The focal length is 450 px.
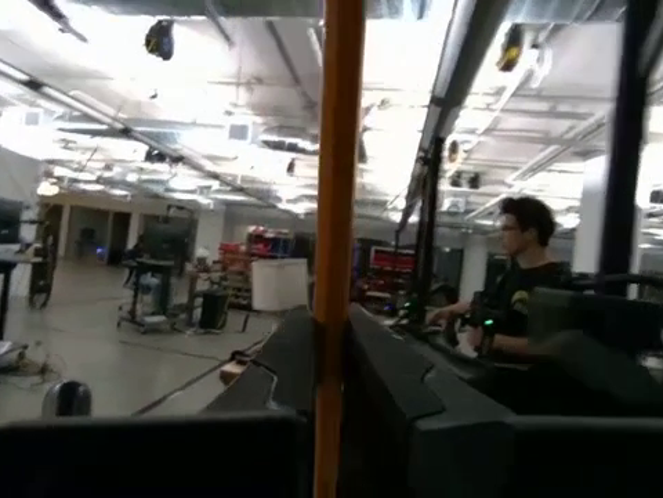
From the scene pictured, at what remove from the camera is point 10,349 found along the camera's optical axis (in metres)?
4.080

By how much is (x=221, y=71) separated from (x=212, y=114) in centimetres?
108.8

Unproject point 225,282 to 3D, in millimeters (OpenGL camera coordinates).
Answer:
(-1421, -453, -5887)

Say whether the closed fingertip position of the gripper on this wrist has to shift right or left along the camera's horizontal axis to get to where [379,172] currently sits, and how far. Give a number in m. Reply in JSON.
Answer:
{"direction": "right", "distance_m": 0.527}

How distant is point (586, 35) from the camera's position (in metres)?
3.366

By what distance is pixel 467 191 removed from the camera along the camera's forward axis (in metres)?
5.567

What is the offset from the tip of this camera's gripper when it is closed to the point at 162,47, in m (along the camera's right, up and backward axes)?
(-1.443, 1.727, -3.587)

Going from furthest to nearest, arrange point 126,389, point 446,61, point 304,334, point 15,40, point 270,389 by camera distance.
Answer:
point 15,40, point 126,389, point 446,61, point 304,334, point 270,389

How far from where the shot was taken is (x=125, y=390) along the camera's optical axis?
12.201 ft

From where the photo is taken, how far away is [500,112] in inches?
179.81

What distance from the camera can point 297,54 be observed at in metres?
4.052

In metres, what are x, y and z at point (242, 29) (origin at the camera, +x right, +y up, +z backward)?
(-0.748, 1.823, -3.680)

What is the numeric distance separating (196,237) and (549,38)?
441.7cm

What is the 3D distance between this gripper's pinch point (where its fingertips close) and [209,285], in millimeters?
6014

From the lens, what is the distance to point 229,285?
5.886m

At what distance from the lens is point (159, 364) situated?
4524 mm

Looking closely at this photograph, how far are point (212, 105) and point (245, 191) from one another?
3.835ft

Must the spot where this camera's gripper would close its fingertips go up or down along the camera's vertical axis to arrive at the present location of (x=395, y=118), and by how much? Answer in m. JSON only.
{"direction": "up", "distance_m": 1.391}

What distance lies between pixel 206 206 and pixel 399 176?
2564 millimetres

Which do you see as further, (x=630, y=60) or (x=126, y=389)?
(x=126, y=389)

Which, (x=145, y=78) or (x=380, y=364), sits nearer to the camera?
(x=380, y=364)

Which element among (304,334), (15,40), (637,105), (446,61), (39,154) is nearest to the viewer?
(304,334)

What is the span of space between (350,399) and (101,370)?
472.0 cm

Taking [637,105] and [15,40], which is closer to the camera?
[637,105]

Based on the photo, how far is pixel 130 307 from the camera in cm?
568.9

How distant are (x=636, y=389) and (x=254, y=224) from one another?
5783 millimetres

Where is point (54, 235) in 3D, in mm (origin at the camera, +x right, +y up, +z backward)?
(-3549, 168, -5447)
